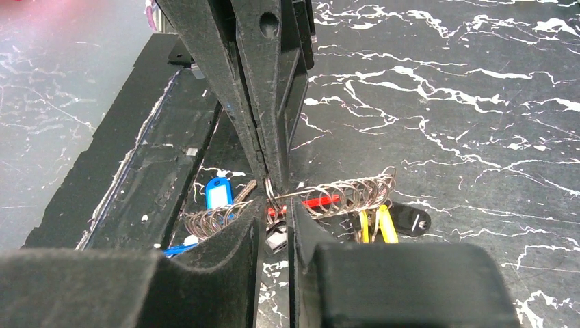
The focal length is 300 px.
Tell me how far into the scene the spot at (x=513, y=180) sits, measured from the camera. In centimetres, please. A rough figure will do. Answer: The spot at (x=513, y=180) sits about 25 cm away.
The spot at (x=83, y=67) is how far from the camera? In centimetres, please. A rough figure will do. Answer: I'd estimate 37 cm.
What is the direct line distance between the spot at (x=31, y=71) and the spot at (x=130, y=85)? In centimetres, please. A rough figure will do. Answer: It's about 15 cm.
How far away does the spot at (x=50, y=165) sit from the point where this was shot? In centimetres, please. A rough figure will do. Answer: About 29 cm from the camera.
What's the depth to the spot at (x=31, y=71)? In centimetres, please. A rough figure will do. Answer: The camera is 37 cm from the spot at (x=31, y=71).
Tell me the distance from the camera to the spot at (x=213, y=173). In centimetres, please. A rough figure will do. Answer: Estimated at 28 cm.
